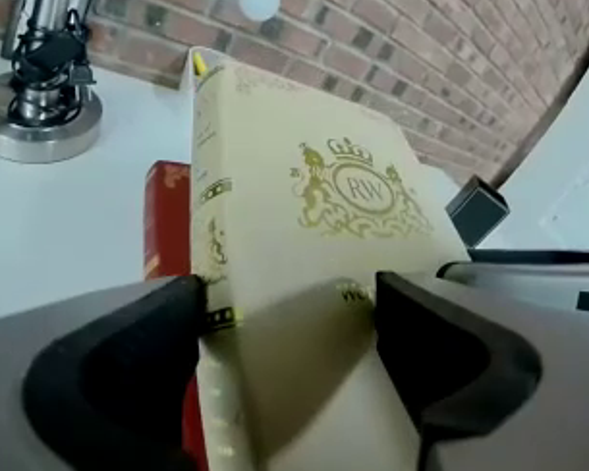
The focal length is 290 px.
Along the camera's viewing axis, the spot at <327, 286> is 4in out.
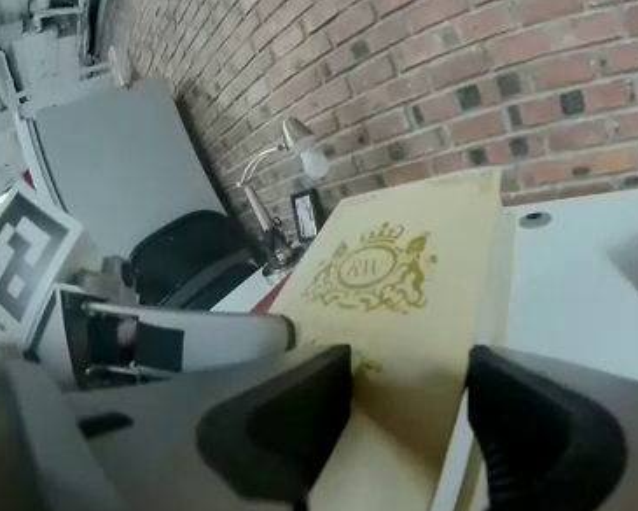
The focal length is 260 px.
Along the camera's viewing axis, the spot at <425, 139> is 18in out.
